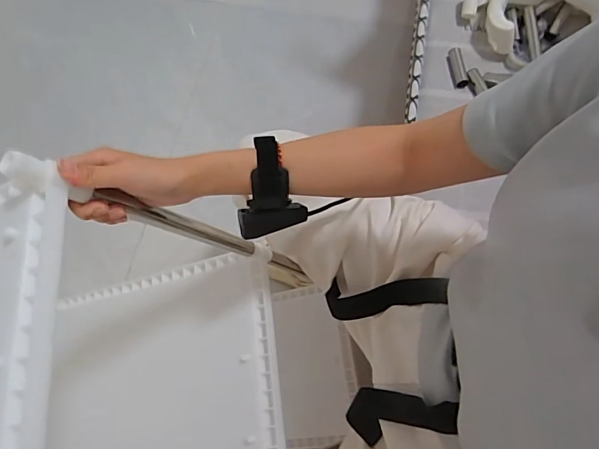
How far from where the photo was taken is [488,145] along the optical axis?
12.73 inches

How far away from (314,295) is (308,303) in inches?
0.80

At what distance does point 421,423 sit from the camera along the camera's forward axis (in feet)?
1.46

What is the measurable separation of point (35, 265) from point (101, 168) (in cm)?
8.9

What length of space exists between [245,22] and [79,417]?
1.25 metres

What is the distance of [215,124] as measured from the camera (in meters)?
1.31

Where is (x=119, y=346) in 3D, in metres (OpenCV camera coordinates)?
(-0.265, 0.179, 0.641)

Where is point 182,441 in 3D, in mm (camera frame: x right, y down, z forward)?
(-150, 278, 562)

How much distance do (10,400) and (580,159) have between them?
380mm

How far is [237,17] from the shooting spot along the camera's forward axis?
1.43 m

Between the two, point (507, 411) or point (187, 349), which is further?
point (187, 349)

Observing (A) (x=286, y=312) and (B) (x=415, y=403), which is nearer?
(B) (x=415, y=403)

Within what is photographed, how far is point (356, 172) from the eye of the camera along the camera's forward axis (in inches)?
16.06

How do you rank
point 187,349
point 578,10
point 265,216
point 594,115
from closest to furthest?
point 594,115, point 265,216, point 187,349, point 578,10

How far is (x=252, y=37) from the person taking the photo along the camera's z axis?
1.43 metres

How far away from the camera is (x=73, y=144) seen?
135.8cm

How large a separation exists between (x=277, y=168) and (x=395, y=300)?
239 millimetres

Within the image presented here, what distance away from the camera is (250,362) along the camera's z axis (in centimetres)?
55.8

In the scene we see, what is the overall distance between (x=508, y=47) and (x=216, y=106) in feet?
2.76

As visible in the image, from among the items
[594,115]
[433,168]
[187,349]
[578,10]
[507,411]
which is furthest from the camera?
[578,10]

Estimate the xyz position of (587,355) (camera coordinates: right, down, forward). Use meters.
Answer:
(0.138, 0.062, 0.210)

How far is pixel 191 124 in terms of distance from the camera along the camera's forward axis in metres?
1.32
